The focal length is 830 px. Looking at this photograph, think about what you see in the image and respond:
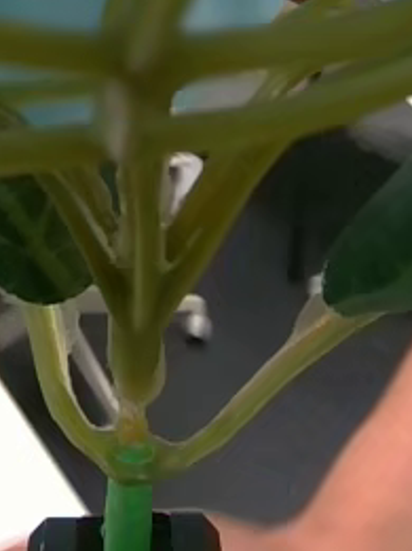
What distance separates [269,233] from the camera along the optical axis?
8.070 ft

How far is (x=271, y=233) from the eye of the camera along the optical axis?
2460 millimetres

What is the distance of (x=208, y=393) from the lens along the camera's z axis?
190.0cm

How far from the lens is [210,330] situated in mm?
2085

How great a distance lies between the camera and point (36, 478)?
0.675 metres

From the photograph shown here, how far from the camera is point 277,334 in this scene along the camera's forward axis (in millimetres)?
2080

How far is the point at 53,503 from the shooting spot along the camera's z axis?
655 mm

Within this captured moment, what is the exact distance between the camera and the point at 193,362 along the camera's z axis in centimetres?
198.3

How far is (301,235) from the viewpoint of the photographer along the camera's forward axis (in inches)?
95.52
